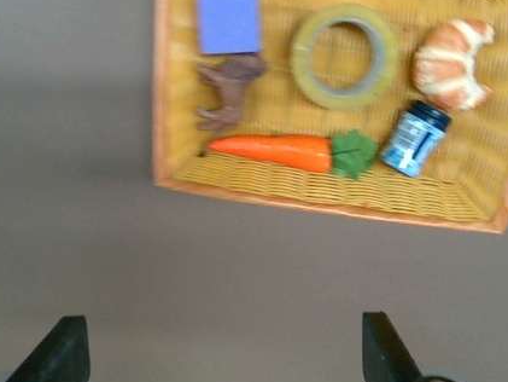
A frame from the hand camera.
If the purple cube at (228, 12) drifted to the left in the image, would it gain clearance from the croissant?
yes
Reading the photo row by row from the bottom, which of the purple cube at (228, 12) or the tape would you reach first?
the tape
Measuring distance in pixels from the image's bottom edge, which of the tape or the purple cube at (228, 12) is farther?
the purple cube
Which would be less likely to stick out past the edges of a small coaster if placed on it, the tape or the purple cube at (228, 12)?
the purple cube
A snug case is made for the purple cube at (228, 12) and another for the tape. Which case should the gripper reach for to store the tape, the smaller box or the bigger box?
the bigger box
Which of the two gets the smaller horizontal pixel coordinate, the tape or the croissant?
the tape
